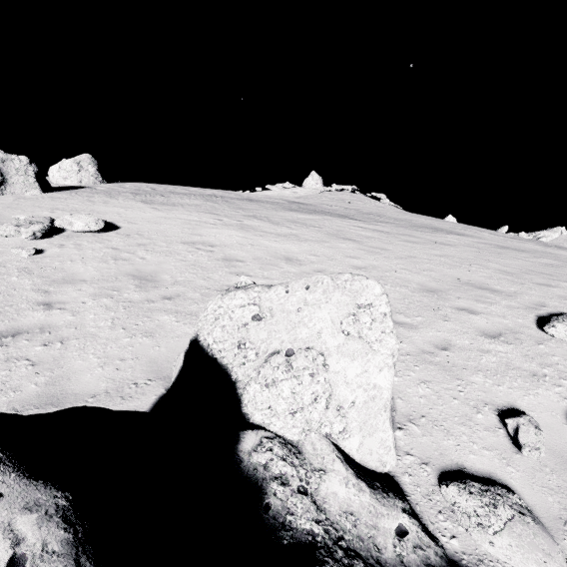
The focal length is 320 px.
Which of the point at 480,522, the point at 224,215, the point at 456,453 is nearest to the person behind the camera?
the point at 480,522

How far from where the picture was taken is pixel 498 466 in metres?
3.76

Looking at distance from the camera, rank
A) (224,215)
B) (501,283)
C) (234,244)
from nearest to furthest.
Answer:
1. (501,283)
2. (234,244)
3. (224,215)

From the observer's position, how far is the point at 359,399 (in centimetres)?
350

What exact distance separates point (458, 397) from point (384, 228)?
524 inches

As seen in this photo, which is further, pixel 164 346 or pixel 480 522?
pixel 164 346

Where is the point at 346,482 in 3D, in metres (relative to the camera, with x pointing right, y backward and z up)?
(0.60, -2.97, -1.87)

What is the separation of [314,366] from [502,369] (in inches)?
160

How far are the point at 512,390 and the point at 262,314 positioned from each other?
429 centimetres

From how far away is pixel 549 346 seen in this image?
6.15 meters

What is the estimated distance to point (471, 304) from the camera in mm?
7750

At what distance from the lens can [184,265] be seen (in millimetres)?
9173

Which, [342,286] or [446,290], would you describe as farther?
[446,290]

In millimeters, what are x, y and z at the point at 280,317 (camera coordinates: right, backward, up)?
(-35, -3804, -411)

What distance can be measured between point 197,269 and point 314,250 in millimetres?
4295

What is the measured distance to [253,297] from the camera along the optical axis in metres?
4.03

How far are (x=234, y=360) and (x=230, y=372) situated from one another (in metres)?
0.14

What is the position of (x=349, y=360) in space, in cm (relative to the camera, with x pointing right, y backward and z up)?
(74, -351, -86)

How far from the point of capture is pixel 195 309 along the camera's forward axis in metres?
6.86

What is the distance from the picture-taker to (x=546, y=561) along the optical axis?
2.78 meters

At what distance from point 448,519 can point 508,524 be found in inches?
21.3

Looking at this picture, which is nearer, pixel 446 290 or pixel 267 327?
pixel 267 327

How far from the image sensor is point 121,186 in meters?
23.7
